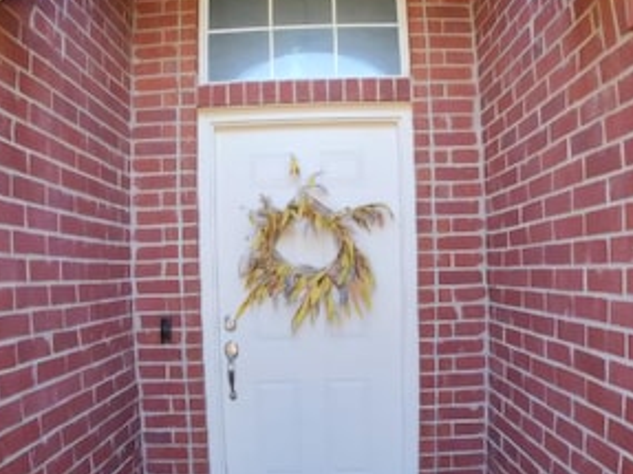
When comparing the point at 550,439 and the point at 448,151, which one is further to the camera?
the point at 448,151

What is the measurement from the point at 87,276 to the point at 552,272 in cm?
189

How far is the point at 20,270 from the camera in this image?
1951 millimetres

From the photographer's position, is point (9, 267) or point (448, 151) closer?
point (9, 267)

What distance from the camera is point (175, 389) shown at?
2997 millimetres

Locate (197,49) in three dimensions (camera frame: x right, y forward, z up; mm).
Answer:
(-609, 3201, 931)

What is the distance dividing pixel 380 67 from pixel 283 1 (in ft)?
2.06

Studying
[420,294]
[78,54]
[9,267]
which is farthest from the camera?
[420,294]

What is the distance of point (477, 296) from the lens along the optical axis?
301 cm

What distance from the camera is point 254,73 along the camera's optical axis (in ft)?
10.5

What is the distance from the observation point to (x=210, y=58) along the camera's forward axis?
323 cm

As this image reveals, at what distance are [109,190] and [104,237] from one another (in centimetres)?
23

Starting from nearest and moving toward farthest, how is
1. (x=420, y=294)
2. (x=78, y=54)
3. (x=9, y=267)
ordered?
(x=9, y=267) → (x=78, y=54) → (x=420, y=294)

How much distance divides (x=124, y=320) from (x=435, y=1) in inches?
89.3

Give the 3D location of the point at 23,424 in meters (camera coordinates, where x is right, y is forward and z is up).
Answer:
(-0.95, 1.85, -0.62)

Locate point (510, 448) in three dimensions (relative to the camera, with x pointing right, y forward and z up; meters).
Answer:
(0.90, 2.59, -0.99)

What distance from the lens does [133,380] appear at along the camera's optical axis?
2.94 metres

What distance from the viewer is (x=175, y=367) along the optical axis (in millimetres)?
3010

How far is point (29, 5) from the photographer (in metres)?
2.18

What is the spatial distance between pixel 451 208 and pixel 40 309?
1974 millimetres

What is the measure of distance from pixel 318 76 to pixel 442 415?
1.86 metres

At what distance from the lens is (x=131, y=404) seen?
287cm
